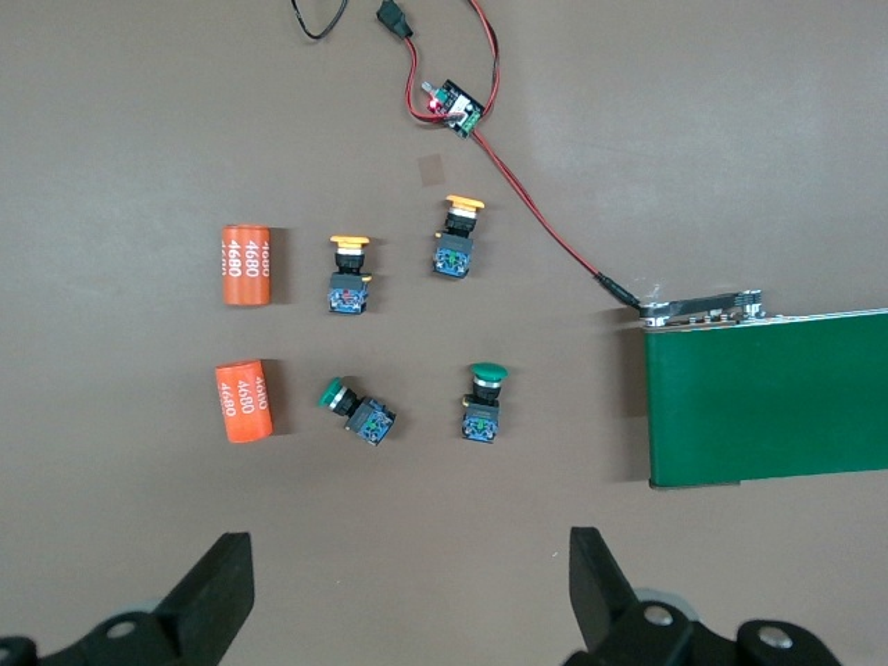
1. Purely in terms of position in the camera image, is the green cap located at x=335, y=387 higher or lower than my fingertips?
Higher.
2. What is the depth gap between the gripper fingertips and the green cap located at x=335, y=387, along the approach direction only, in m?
Approximately 0.398 meters.
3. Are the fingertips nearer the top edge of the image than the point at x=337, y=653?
Yes.
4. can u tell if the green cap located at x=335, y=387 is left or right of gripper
Left.
